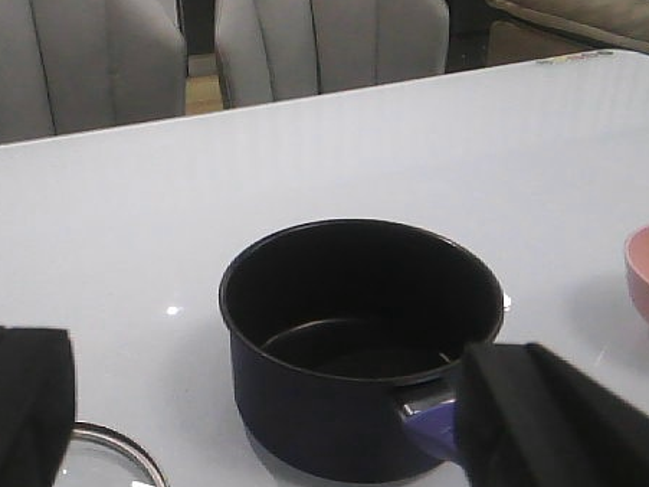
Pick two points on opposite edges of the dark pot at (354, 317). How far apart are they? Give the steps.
Real size: about 17.4 cm
Edge pixels: (361, 219), (361, 481)
Size in the image = 481 - 219 = 262 px
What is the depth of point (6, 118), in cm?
124.5
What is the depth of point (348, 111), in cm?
92.5
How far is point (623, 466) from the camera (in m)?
0.082
